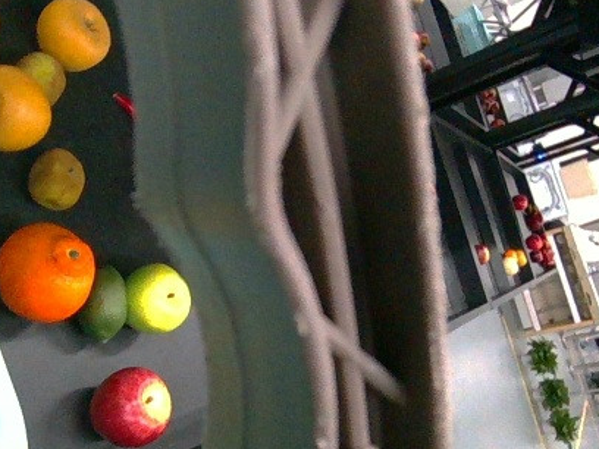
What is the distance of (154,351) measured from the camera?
650 millimetres

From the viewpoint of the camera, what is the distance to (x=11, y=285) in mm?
491

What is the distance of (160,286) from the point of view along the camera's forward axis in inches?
24.24

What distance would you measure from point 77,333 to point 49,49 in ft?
1.05

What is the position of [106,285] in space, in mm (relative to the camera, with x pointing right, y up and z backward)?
(-193, -61, -568)

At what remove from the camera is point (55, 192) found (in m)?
0.57

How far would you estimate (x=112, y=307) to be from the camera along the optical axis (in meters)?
0.56

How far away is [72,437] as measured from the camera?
1.721 feet

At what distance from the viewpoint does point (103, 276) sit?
1.881ft

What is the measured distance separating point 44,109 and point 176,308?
0.795 feet

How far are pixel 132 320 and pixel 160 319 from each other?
30 millimetres

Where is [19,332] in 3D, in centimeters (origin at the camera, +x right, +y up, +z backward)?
(-26.0, -9.9, -51.6)

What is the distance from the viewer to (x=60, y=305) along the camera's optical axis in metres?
0.50

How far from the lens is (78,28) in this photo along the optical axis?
64.9 cm

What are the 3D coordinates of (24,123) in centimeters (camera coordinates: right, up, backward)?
(-25.8, 9.5, -53.7)
